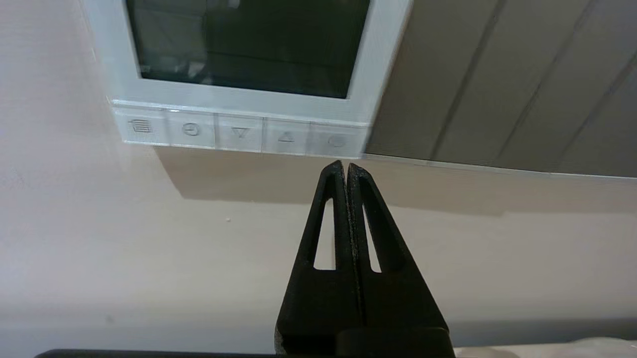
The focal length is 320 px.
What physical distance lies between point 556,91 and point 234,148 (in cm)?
11.9

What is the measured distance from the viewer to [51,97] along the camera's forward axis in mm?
115

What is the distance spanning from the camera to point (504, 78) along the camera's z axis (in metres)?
0.11

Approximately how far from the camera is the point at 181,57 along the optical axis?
95mm

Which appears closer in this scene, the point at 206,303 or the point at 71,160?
the point at 71,160

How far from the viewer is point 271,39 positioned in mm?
94

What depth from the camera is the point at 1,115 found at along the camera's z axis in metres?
0.12

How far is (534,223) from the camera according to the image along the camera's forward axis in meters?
0.19

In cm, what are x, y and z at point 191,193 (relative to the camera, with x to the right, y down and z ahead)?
(-6.0, 0.5, 15.3)

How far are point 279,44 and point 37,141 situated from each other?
0.355 feet

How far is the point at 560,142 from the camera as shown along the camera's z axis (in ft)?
0.43

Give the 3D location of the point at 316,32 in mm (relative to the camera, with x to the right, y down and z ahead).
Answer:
(-1, -44, 94)

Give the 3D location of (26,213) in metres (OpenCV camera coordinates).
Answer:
(-0.140, 0.014, 0.153)

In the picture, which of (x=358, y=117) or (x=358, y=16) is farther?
(x=358, y=117)

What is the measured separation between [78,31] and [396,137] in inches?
4.42

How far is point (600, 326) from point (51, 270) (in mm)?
451

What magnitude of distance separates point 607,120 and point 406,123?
0.08m

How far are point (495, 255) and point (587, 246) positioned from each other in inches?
2.49

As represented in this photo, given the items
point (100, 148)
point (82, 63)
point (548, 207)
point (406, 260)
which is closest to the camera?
point (406, 260)

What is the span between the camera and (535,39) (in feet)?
0.34

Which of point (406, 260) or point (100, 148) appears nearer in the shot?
point (406, 260)

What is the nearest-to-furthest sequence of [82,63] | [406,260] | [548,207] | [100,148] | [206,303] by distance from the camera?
[406,260] → [82,63] → [100,148] → [548,207] → [206,303]

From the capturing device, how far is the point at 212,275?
20.0cm
